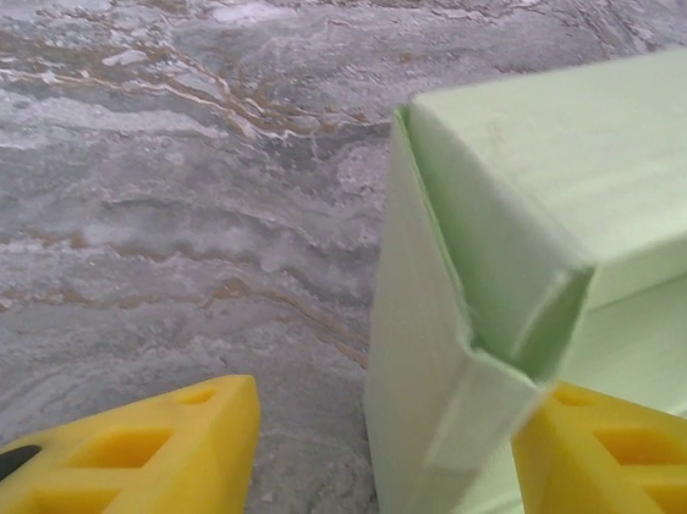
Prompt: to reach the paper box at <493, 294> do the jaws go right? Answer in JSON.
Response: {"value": true}

